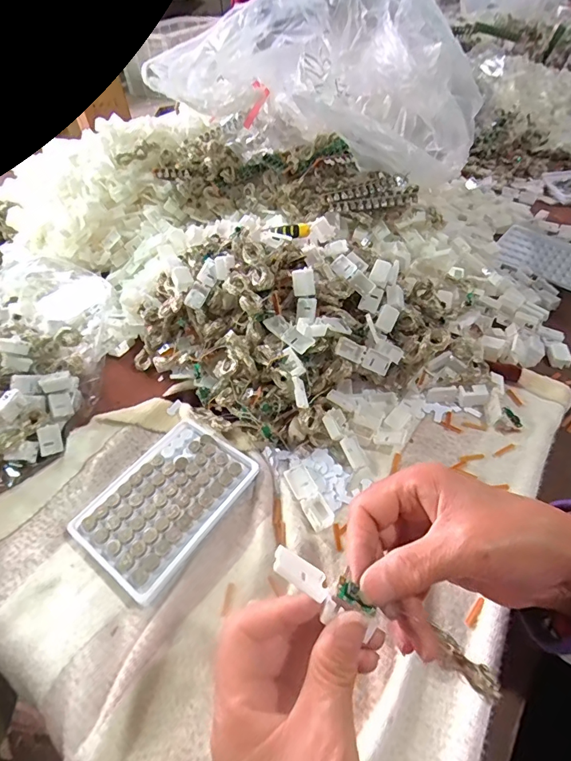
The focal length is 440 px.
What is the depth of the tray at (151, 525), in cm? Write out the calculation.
Opposite edges: (101, 568), (227, 443)
True size ≈ 14.7 cm
Size in the image = √((227 − 101)² + (568 − 443)²) = 177 px
Depth = focal length × true size ÷ size in the image = 440 × 14.7 ÷ 177 = 36.5 cm
